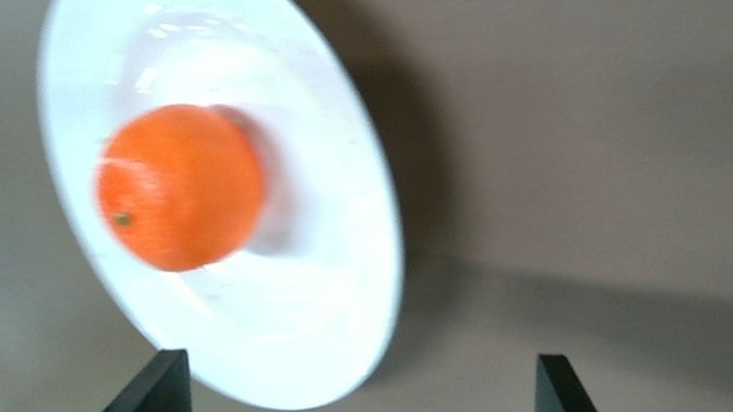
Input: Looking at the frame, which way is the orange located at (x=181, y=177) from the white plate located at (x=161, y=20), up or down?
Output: down
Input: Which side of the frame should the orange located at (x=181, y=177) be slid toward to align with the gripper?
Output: right
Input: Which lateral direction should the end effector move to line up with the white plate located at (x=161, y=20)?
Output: left
